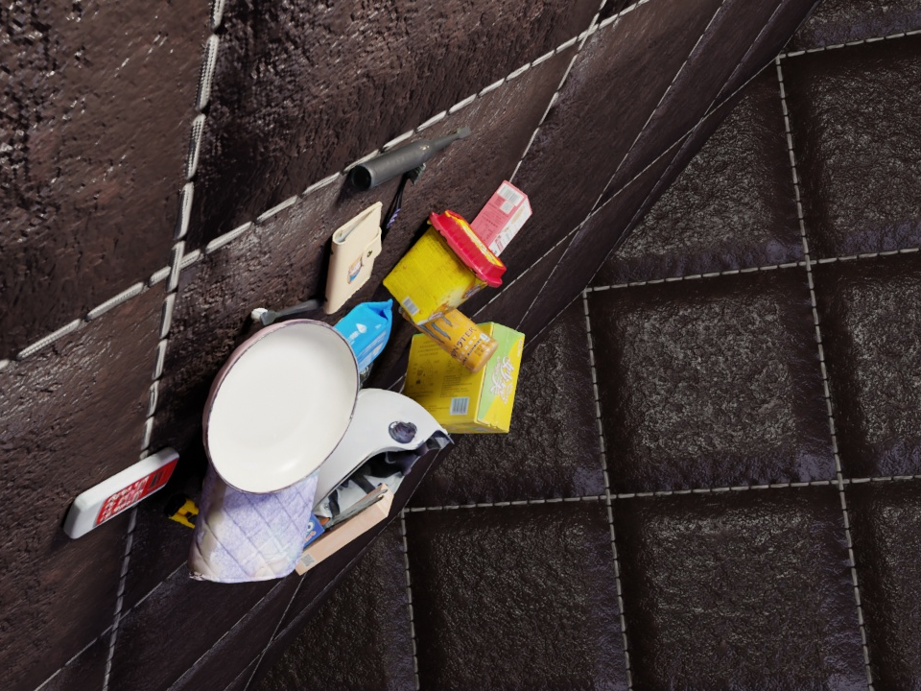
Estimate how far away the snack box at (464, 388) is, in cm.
138.1
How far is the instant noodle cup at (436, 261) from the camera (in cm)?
113.1
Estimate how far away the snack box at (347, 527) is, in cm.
124.0
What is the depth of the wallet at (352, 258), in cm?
94.8
